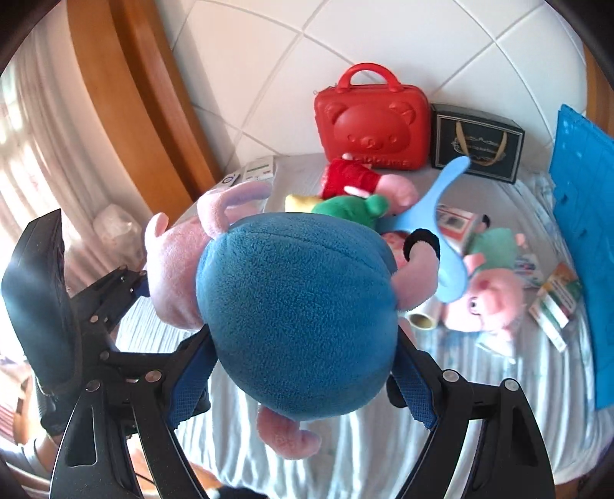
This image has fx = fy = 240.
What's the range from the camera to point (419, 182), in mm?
510 mm
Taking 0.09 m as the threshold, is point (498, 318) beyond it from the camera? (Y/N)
Y
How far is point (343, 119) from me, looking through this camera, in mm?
477 mm
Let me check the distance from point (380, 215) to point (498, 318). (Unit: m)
0.229 m
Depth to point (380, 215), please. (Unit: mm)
345 mm
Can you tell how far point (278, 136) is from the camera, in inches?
27.9 in
